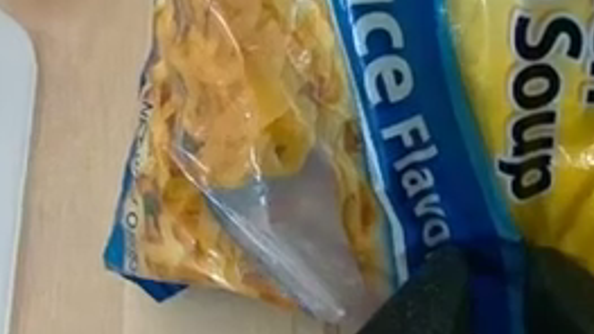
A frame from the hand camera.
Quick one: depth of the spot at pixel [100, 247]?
15.6 cm
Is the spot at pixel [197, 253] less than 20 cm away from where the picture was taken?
Yep
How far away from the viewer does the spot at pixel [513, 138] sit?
8.8 cm
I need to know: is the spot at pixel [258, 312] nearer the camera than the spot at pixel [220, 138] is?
Nope
